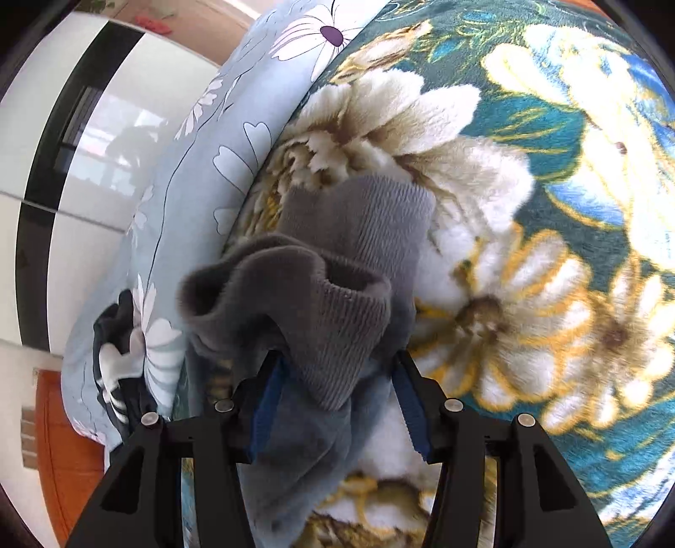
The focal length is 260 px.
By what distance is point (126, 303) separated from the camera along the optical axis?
1.270ft

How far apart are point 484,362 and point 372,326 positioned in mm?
55

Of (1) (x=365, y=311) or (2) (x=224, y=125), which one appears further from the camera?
(2) (x=224, y=125)

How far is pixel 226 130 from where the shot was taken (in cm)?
20.2

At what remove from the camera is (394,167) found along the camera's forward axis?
0.145 meters

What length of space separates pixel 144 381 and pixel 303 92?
1.454ft

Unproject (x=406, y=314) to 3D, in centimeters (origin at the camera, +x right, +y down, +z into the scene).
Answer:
(3.2, 1.1, 11.5)

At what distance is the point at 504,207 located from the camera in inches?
3.94

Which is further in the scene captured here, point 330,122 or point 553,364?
point 330,122

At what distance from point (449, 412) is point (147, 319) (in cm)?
35.6

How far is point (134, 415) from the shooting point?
10.26 inches

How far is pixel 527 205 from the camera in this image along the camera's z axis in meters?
0.092

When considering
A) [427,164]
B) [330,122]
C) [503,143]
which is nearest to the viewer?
[503,143]

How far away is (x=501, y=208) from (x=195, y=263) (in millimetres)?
268

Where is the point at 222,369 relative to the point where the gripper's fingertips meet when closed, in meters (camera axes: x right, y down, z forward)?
(-0.107, 0.038, 0.088)

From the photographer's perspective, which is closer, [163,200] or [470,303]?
[470,303]

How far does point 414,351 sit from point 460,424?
2.23 inches

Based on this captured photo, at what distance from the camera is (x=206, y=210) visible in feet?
0.733

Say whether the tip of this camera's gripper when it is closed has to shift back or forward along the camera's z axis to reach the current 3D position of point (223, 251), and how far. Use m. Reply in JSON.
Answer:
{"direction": "forward", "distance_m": 0.134}

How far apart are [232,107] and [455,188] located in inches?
9.11

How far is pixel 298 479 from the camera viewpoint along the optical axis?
108mm

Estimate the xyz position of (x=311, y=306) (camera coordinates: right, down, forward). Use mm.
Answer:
(-10, 7, 101)

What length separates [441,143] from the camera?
4.94 inches

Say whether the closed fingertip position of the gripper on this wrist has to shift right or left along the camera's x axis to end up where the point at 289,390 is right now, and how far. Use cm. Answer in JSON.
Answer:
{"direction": "left", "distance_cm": 2.3}

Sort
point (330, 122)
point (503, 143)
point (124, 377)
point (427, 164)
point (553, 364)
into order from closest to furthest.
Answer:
point (553, 364) < point (503, 143) < point (427, 164) < point (330, 122) < point (124, 377)

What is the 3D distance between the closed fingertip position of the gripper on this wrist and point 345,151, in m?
0.147

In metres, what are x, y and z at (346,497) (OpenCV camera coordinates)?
(0.006, 0.127, 0.122)
